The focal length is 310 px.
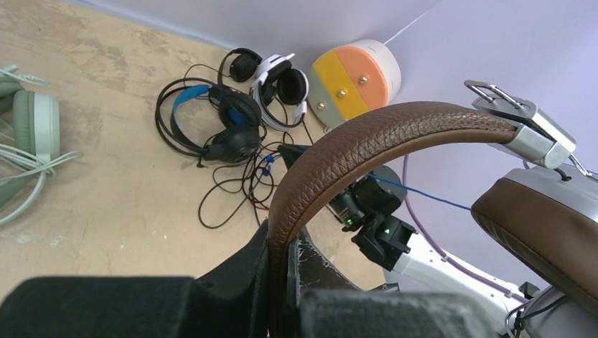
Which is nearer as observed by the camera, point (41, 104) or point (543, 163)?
point (543, 163)

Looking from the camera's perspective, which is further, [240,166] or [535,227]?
[240,166]

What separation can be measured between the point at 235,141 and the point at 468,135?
0.567 meters

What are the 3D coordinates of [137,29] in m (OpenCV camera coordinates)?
(-0.351, -0.303, 0.673)

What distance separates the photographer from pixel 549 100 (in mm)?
681

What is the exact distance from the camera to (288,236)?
102 millimetres

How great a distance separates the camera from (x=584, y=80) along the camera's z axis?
64.1 cm

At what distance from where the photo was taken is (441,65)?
34.06 inches

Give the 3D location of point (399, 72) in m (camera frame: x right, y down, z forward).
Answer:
(0.302, -0.290, 0.921)

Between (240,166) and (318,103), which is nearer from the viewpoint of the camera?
(240,166)

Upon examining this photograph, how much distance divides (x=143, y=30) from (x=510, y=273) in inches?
39.93

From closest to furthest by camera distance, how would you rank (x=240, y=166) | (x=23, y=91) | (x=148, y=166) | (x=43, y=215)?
(x=23, y=91) < (x=43, y=215) < (x=148, y=166) < (x=240, y=166)

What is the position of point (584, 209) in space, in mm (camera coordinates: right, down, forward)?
(119, 17, 125)

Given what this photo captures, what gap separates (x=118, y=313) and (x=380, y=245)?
0.491 meters

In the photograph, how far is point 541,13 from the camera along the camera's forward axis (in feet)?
2.288

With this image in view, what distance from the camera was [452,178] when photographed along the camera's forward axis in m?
0.830

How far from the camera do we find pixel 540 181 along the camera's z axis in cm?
14.3

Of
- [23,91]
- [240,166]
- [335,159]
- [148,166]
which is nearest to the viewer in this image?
[335,159]

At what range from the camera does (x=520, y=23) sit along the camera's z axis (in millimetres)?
727

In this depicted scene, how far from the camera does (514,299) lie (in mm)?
432

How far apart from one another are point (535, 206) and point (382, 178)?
1.053ft

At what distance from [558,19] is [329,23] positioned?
1.733 feet

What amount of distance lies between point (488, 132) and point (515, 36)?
0.840 m
